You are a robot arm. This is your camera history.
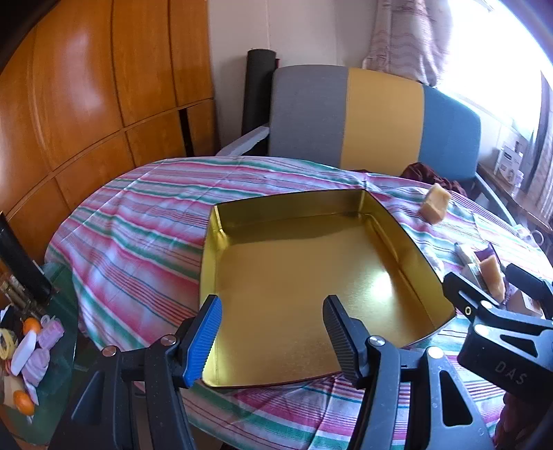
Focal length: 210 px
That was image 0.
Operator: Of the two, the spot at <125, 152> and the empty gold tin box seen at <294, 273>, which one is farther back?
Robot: spot at <125, 152>
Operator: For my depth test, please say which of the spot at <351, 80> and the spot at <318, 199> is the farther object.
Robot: spot at <351, 80>
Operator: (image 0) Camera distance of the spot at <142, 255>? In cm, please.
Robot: 33.1
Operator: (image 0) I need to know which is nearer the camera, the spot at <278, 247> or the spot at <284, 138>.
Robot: spot at <278, 247>
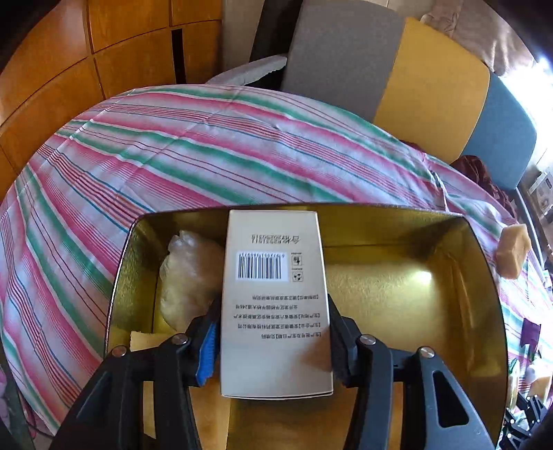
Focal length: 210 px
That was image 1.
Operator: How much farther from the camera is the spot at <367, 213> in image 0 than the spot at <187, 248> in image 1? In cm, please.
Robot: 23.7
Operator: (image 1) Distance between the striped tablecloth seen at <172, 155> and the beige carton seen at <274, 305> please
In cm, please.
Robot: 21.6
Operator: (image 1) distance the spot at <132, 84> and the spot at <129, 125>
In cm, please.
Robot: 56.7
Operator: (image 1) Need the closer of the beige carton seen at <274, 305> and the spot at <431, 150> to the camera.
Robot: beige carton seen at <274, 305>
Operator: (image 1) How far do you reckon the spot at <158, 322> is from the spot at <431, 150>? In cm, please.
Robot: 91.5
